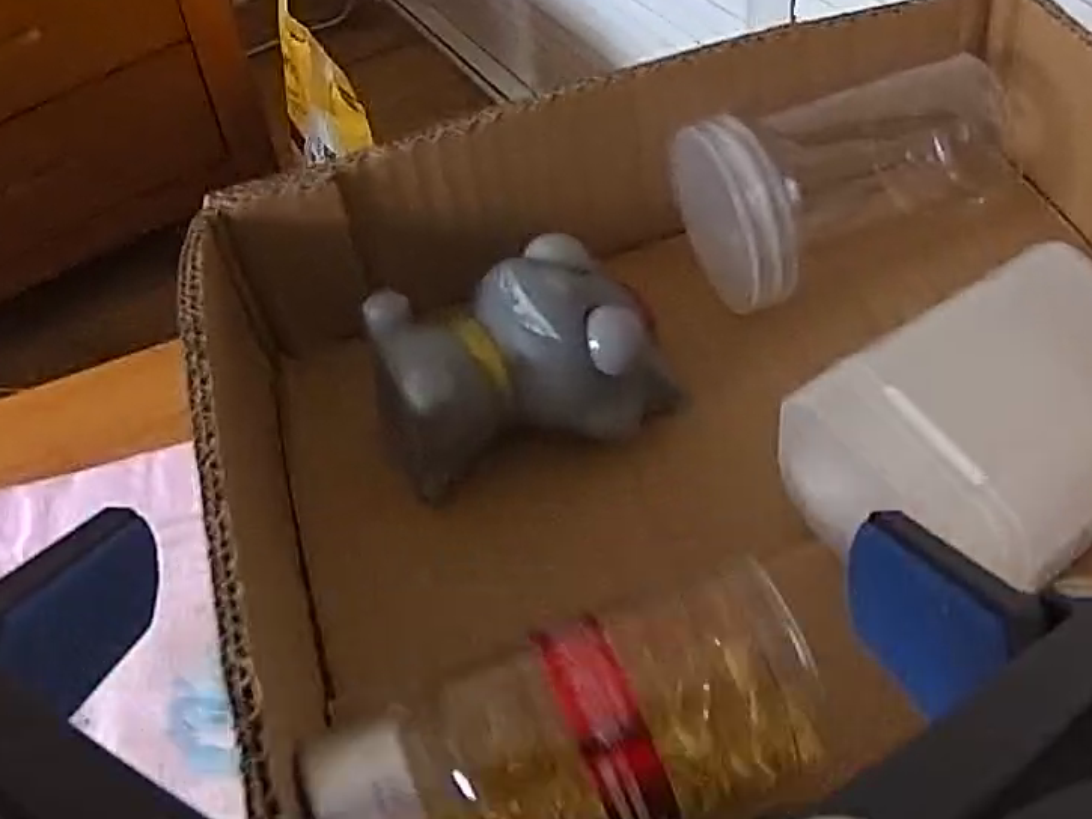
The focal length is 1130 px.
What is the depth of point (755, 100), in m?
0.310
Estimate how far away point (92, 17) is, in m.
0.961
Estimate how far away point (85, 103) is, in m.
1.006
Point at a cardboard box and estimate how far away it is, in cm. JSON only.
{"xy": [353, 595], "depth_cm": 26.0}
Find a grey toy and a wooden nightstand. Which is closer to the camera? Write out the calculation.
Grey toy: at (555, 342), depth ≈ 26.3 cm
Wooden nightstand: at (2, 77), depth ≈ 94.5 cm
Depths: 26.3 < 94.5
Closer: grey toy
